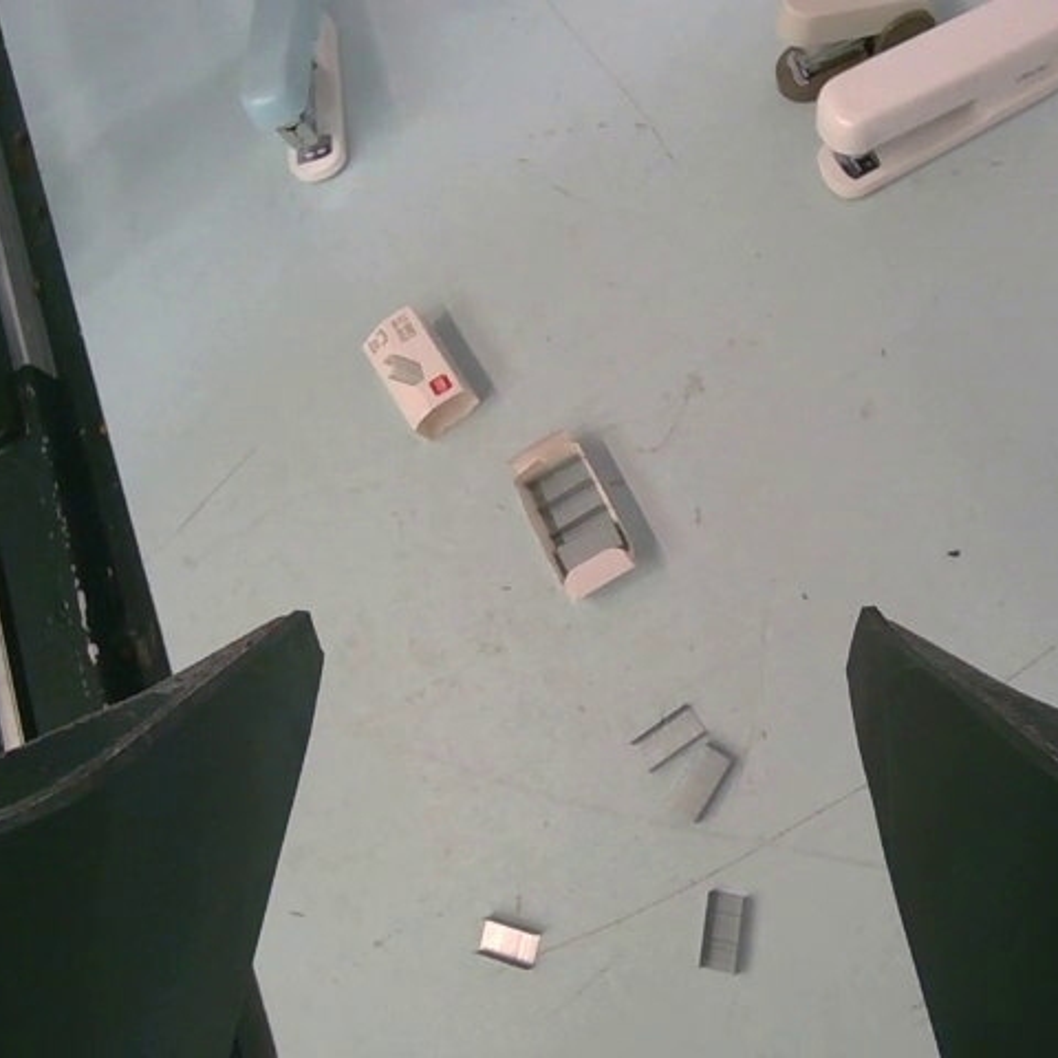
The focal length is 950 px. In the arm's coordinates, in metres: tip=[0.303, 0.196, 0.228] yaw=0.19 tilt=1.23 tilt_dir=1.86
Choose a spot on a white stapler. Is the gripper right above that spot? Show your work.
White stapler: at (929, 93)
Going straight down, the gripper lands at: (747, 758)
Error right in the picture ≈ 0.088 m
Error up in the picture ≈ 0.239 m
Picture right, in the arm's axes = (cos(yaw), sin(yaw)) = (cos(0.19), sin(0.19)) = (0.982, 0.189)
Picture up, in the arm's axes = (-sin(yaw), cos(yaw)) = (-0.189, 0.982)
Move = error right × picture right + error up × picture up = 0.088 × (0.982, 0.189) + 0.239 × (-0.189, 0.982) = (0.041, 0.251) m
Target = tip + move = (0.303, 0.196) + (0.041, 0.251) = (0.344, 0.447) m
Distance to move = √(0.041² + 0.251²) = 0.254 m
Lined up (within 0.02 m)? 0.254 ≥ 0.02, so no
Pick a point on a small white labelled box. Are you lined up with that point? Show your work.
Small white labelled box: at (428, 391)
Going straight down, the gripper lands at: (747, 758)
Error right in the picture ≈ -0.126 m
Error up in the picture ≈ 0.157 m
Picture right, in the arm's axes = (cos(yaw), sin(yaw)) = (cos(0.19), sin(0.19)) = (0.982, 0.189)
Picture up, in the arm's axes = (-sin(yaw), cos(yaw)) = (-0.189, 0.982)
Move = error right × picture right + error up × picture up = -0.126 × (0.982, 0.189) + 0.157 × (-0.189, 0.982) = (-0.153, 0.130) m
Target = tip + move = (0.303, 0.196) + (-0.153, 0.130) = (0.150, 0.326) m
Distance to move = √((-0.153)² + 0.130²) = 0.201 m
Lined up (within 0.02 m)? 0.201 ≥ 0.02, so no
